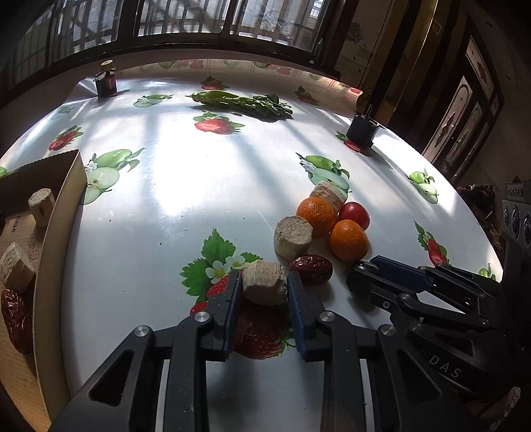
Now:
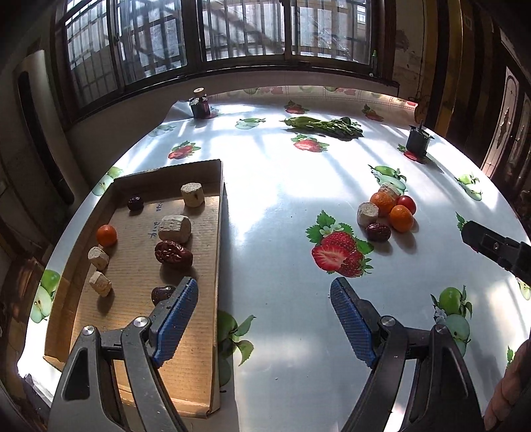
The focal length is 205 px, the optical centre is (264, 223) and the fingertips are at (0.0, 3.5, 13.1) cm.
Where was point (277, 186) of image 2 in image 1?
[152, 187]
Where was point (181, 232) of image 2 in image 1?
[14, 278]
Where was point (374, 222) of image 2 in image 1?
[303, 254]
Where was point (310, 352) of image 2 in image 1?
out of view
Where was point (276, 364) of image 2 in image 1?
out of view
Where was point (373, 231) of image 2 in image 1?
[302, 270]
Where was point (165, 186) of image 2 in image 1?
[25, 193]
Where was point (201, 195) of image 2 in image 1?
[49, 208]
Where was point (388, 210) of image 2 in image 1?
[328, 228]
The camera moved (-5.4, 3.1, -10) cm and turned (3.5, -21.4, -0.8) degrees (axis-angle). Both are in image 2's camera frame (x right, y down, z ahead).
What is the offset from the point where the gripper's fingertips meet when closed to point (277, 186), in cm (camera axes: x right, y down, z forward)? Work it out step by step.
In image 1: (152, 187)
Lens distortion: too large to triangulate
Depth ≈ 29.0 cm
Right of the camera = (x - centre x) * depth / focal length = (277 - 264) * 29.0 / 205 = 1.8 cm
Down from the camera = (y - centre y) * depth / focal length = (186 - 223) * 29.0 / 205 = -5.2 cm
Offset = (right, down, depth) - fingertips = (1.8, -5.2, 29.0) - (0.0, 3.5, 13.1) = (1.8, -8.7, 15.9) cm
Would the fingertips close on that exact spot? no
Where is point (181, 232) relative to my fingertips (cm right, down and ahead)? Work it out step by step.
In image 1: (14, 278)
Lens distortion: too large to triangulate
Depth ≈ 20.8 cm
Right of the camera ≈ -9.0 cm
Down from the camera ≈ 1.0 cm
Offset = (right, down, depth) - fingertips = (-9.0, 1.0, 20.8) - (0.0, 3.5, 13.1) = (-9.0, -2.5, 7.7) cm
Would the fingertips close on that exact spot? no
